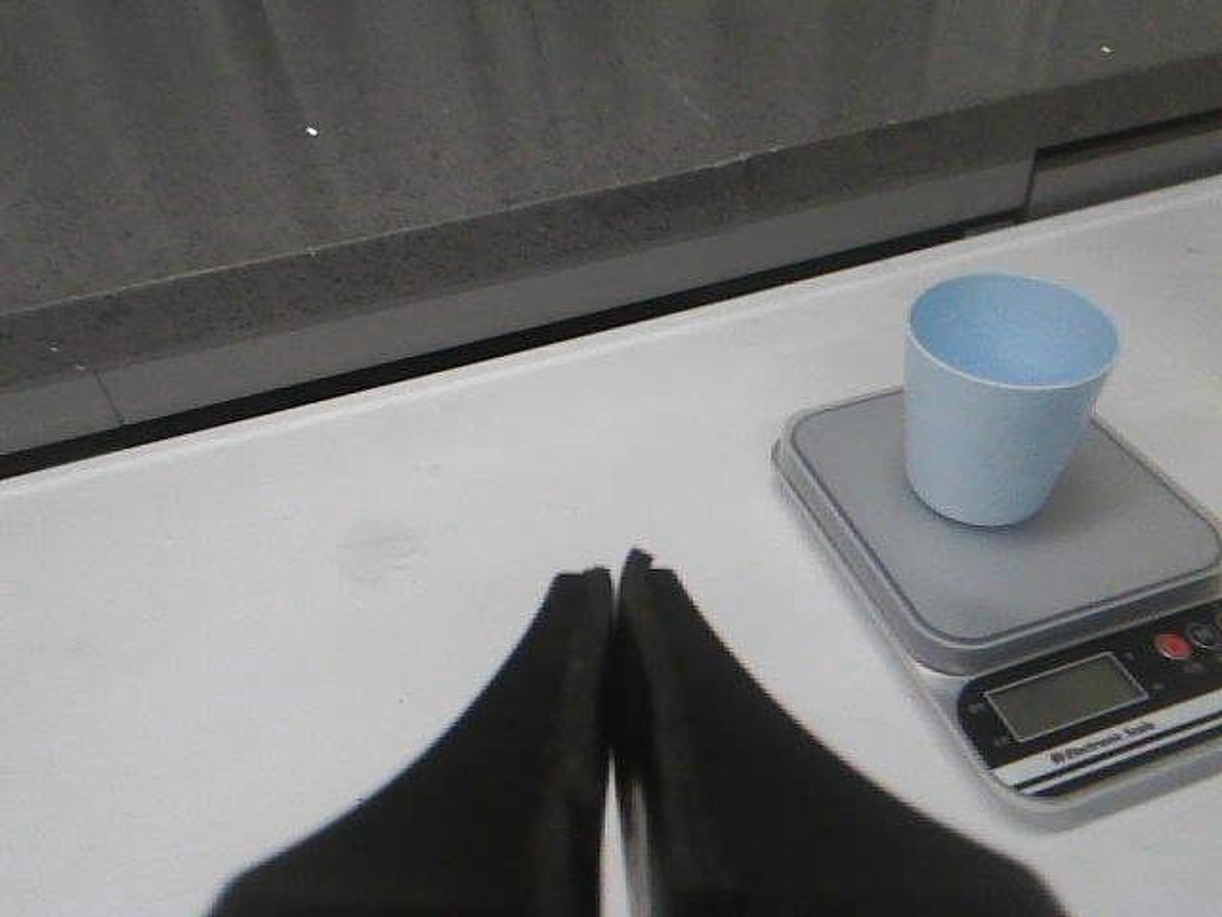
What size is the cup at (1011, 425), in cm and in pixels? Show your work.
Actual size ≈ 10.0 cm
Opposite edges: (1011, 276), (1011, 522)
Apparent size = 522 - 276 = 246 px
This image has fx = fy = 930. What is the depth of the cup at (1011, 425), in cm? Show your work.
Distance from the camera = focal length × actual size / apparent size = 930 × 10.0 / 246 = 37.8 cm
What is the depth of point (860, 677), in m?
0.380
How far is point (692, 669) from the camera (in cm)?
9.2
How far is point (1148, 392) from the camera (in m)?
0.499
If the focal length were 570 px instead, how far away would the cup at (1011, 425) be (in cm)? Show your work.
Distance from the camera = focal length × actual size / apparent size = 570 × 10.0 / 246 = 23.2 cm
